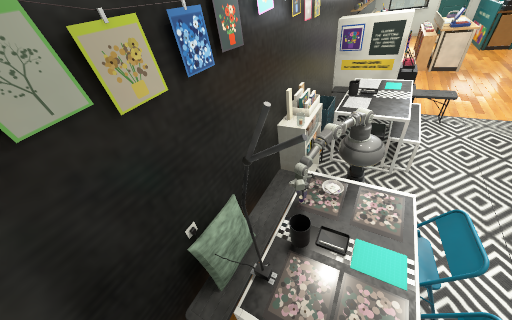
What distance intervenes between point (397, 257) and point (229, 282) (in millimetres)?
1037

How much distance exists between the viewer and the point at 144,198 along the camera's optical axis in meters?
0.952

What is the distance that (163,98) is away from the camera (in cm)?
93.4

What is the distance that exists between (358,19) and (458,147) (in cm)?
236.1

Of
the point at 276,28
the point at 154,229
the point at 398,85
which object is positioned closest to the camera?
the point at 154,229

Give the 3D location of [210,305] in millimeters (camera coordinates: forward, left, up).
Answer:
(1325, 291, -931)

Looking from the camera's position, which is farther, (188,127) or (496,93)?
(496,93)

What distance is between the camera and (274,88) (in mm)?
1888

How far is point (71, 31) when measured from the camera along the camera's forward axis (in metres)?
0.598

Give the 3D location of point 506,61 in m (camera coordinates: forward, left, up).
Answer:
(4.854, -5.869, 2.308)

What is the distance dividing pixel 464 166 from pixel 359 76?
6.830ft

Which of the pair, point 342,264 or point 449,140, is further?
point 449,140

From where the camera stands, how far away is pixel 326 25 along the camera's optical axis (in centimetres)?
291.3

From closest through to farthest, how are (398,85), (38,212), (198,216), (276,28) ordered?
(38,212) → (198,216) → (276,28) → (398,85)

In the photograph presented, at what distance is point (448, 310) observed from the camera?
147.5 centimetres

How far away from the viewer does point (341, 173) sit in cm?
269.6

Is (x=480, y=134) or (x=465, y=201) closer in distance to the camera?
(x=465, y=201)

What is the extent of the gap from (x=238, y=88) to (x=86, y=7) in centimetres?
87.0

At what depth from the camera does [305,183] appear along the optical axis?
4.363 feet

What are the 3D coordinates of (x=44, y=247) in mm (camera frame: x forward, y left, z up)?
(670, 684, -283)

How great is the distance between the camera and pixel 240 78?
1.408 m

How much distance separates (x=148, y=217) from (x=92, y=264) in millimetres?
257

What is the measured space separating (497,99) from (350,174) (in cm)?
396.8
